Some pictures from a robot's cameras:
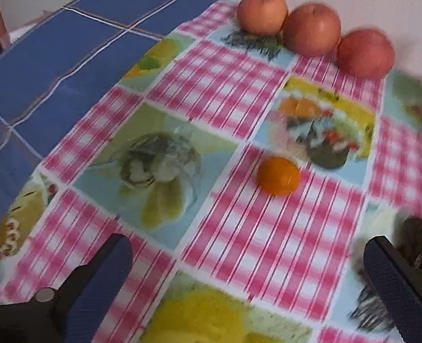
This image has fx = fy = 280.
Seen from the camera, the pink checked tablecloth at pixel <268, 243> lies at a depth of twenty-one centimetres.
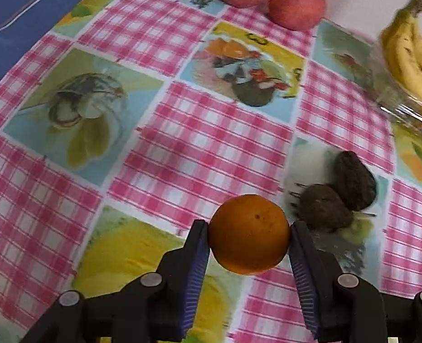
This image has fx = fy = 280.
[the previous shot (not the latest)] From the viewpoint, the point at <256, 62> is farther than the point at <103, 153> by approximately six centimetres.
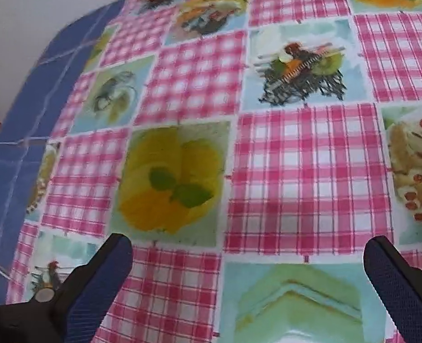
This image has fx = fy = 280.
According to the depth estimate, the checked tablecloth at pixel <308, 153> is twenty-one centimetres from the camera.
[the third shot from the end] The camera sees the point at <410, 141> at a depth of twenty-six centimetres.
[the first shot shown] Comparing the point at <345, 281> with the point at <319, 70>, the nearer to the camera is the point at <345, 281>.
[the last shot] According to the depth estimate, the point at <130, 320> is twenty centimetres from the camera.
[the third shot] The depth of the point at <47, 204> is thirty-one centimetres.
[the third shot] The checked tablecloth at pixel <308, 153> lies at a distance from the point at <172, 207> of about twelve centimetres.
